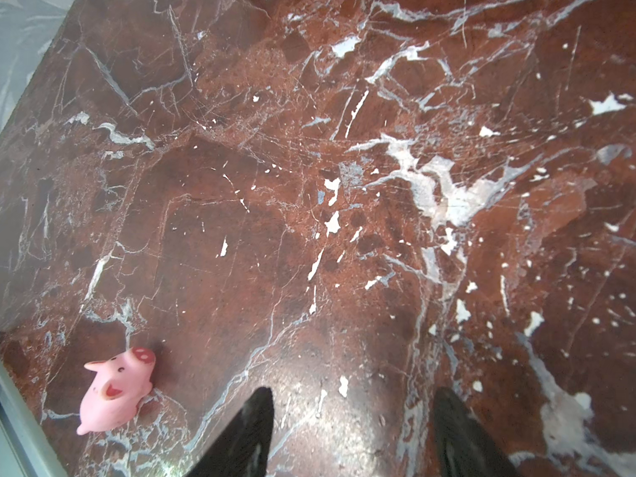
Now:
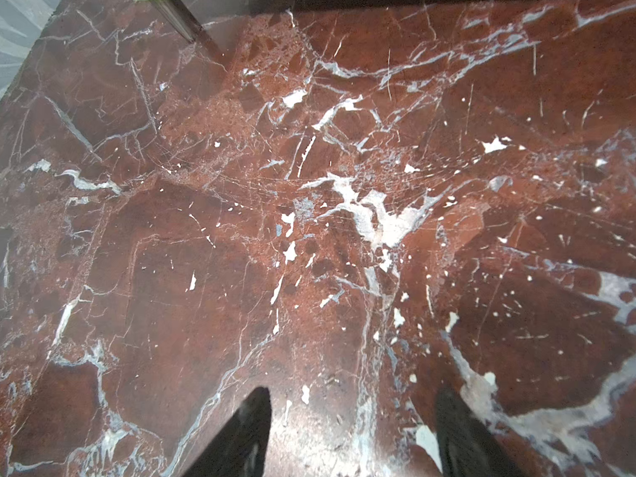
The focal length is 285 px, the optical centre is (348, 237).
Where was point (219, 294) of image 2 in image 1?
[251, 263]
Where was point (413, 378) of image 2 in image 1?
[477, 385]
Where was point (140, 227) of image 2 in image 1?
[173, 185]
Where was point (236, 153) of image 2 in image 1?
[276, 109]
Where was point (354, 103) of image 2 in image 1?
[418, 51]
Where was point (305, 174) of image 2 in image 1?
[355, 134]
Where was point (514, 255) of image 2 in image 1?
[629, 249]
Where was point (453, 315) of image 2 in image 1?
[536, 315]
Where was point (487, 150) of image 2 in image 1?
[596, 110]
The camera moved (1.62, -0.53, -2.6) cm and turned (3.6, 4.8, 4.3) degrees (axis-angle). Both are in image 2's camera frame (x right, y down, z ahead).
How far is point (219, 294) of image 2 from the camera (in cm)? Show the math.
In image 1: (251, 263)
Lens distortion: small
With the camera's turn undone = (251, 263) rotated by (-3.6, -4.8, -4.3) degrees = (226, 291)
Parallax in x = 226 - 219 = 7 px, too small to triangulate
Depth by eye ~ 20.4 cm
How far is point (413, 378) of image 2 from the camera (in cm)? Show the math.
In image 1: (477, 385)
Lens distortion: small, but non-square pixels can throw off triangulation
Depth by eye ~ 14.9 cm
